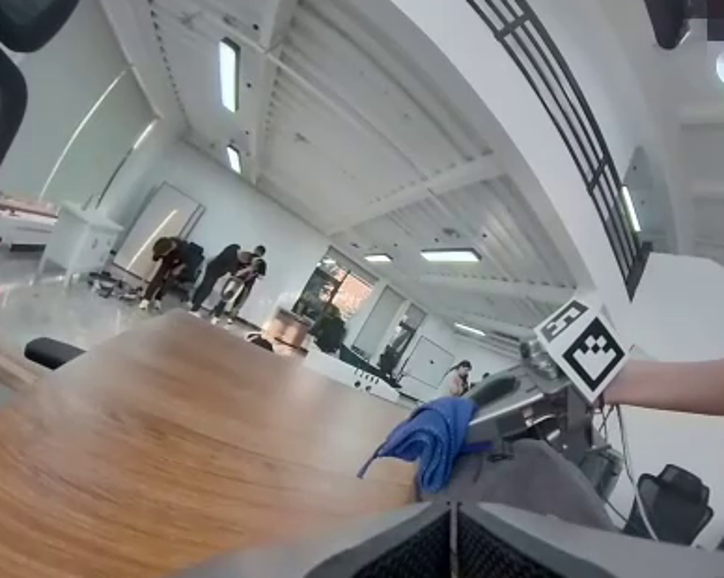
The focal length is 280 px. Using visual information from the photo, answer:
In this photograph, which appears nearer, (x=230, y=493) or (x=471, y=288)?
(x=230, y=493)

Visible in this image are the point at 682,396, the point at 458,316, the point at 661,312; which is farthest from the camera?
the point at 458,316

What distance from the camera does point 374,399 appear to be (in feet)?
2.747

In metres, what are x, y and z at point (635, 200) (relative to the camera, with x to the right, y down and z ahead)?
(4.143, -1.775, 3.226)

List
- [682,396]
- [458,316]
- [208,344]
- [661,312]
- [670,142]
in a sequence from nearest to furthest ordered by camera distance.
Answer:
[682,396], [208,344], [661,312], [670,142], [458,316]

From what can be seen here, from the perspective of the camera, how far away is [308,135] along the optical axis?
11.701 ft

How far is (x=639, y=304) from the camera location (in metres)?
2.292

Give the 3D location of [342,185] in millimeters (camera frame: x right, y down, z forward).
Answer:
(-316, -1487, 4242)

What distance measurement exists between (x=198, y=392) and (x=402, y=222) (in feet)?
13.117

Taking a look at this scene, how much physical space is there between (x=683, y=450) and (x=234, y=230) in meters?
7.513

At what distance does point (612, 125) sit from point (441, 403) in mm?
3962

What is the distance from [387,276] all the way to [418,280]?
0.686 m

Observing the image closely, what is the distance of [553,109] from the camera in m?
1.885

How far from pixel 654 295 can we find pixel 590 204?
1573 millimetres

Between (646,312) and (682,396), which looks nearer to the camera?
(682,396)

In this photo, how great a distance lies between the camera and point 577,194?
6.288 ft

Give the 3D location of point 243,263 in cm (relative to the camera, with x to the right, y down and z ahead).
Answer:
(-210.0, -48.7, 525.2)

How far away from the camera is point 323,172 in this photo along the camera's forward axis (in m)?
4.220

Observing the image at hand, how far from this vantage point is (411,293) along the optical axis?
19.253ft

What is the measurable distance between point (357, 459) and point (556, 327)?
0.341 m

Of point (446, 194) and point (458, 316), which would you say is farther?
point (458, 316)

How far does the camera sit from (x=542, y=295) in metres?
3.138

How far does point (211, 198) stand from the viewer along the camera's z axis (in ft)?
18.696
